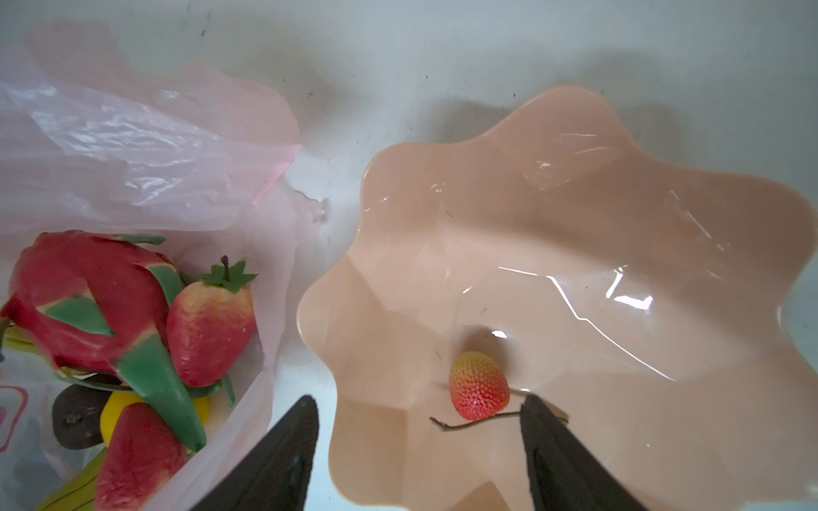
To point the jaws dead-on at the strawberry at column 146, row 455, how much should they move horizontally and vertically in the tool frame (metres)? 0.180 left, 0.115 down
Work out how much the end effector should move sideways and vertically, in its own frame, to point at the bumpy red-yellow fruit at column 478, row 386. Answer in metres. 0.041 right, 0.067 down
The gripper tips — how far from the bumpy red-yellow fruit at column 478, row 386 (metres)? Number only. 0.101
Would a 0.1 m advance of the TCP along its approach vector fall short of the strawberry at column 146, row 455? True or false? false
